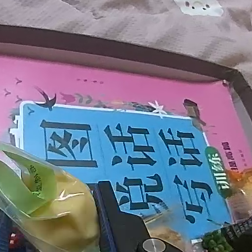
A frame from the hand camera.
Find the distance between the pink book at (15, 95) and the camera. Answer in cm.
21.1 centimetres from the camera.
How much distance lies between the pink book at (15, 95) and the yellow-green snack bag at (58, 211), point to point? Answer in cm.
It comes to 14.3 centimetres.
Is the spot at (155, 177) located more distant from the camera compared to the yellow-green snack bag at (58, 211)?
yes
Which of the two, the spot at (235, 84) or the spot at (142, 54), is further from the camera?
I think the spot at (235, 84).
